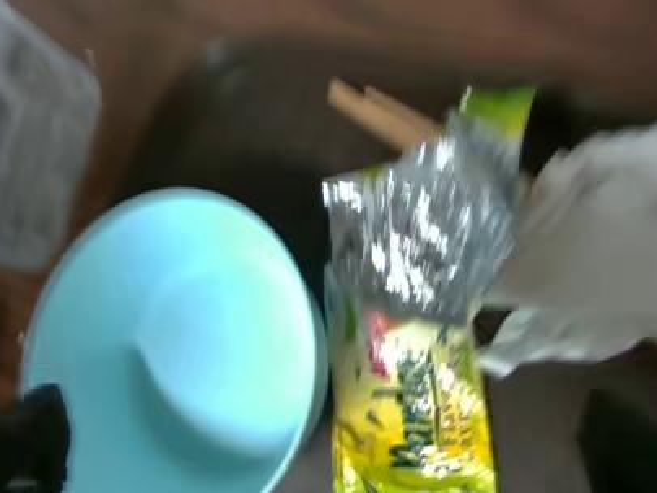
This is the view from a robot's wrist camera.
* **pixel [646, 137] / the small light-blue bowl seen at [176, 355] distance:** 0.199m
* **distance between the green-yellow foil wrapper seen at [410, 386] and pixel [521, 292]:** 0.051m
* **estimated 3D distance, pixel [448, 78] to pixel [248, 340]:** 0.139m
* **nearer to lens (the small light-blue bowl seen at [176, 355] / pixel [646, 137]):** Pixel [646, 137]
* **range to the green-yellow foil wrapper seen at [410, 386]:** 0.187m
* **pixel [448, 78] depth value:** 0.223m
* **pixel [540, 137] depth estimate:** 0.203m
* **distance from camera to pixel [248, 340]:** 0.220m
